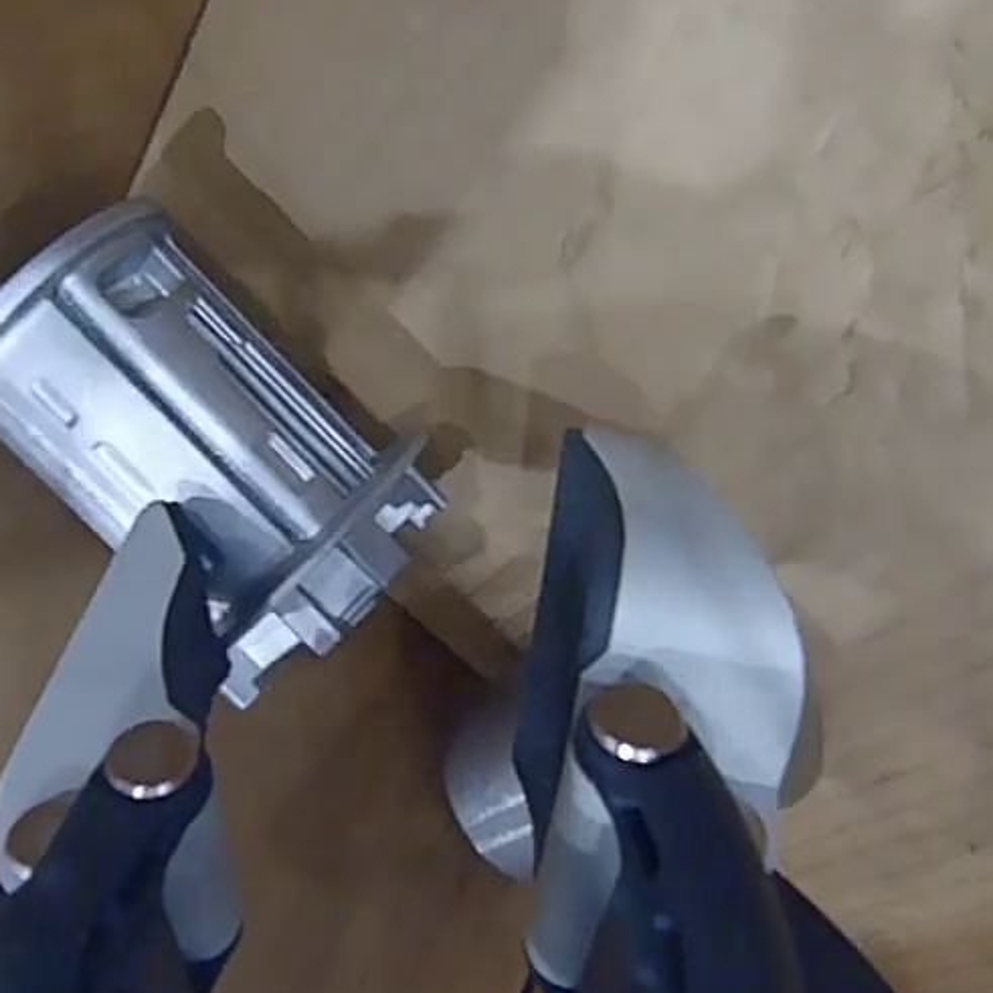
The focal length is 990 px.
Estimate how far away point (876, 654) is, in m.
0.153
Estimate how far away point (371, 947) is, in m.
0.161
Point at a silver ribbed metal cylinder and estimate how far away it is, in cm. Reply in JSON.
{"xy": [174, 399], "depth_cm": 12.8}
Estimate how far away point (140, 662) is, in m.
0.099
